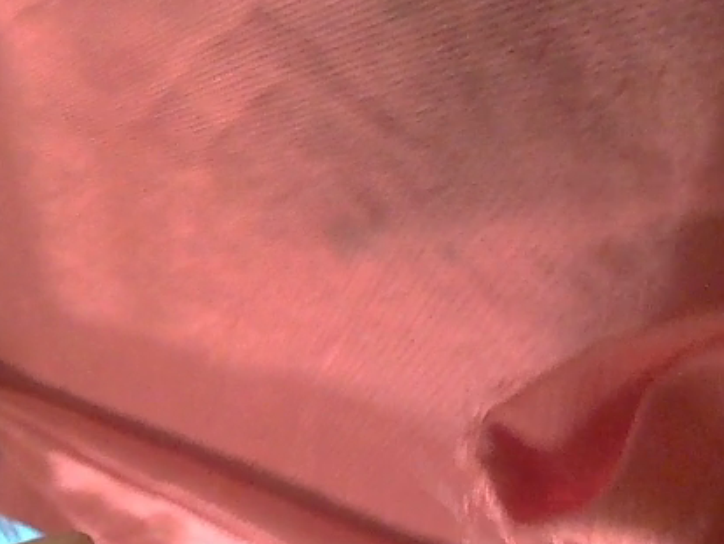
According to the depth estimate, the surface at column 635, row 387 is 8.4 centimeters from the camera.
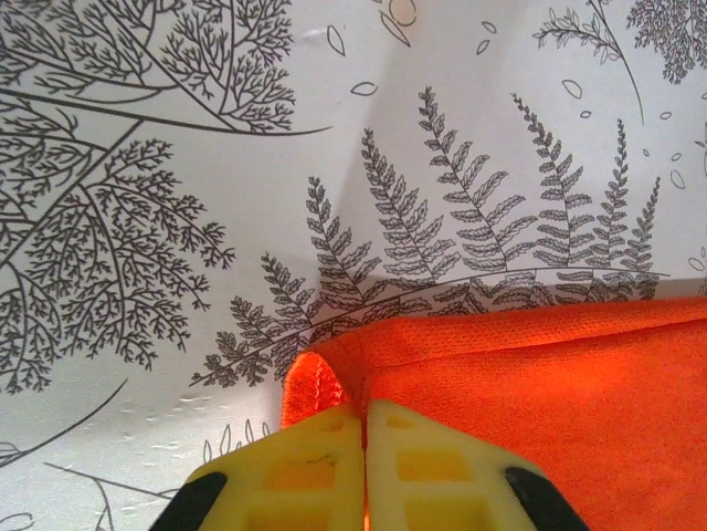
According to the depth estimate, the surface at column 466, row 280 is 12.3 centimeters from the camera.
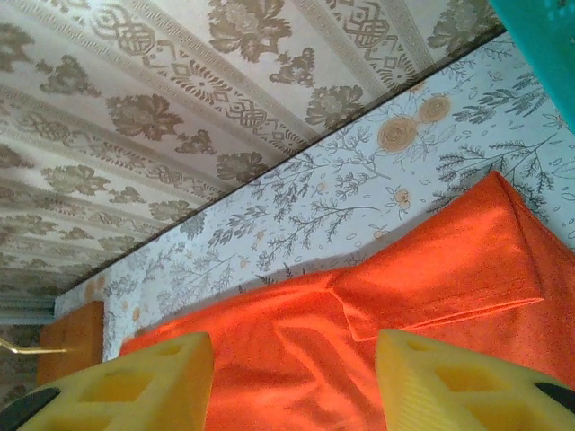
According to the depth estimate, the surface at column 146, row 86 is 31.1 centimeters from the camera.
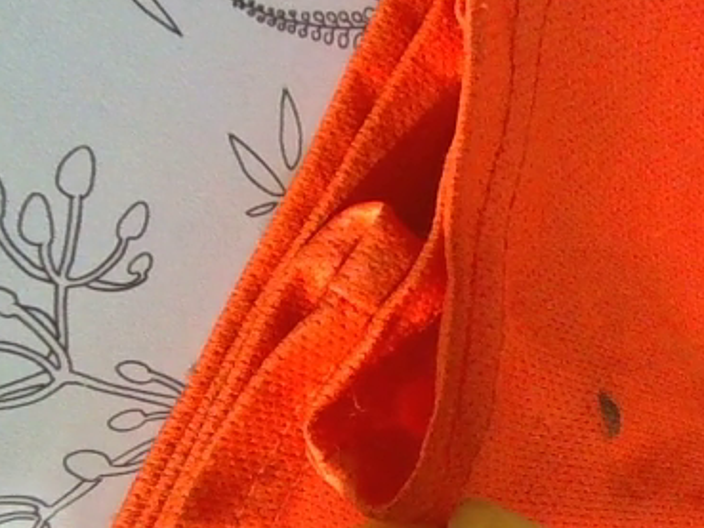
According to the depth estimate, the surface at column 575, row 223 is 11.9 centimeters from the camera.
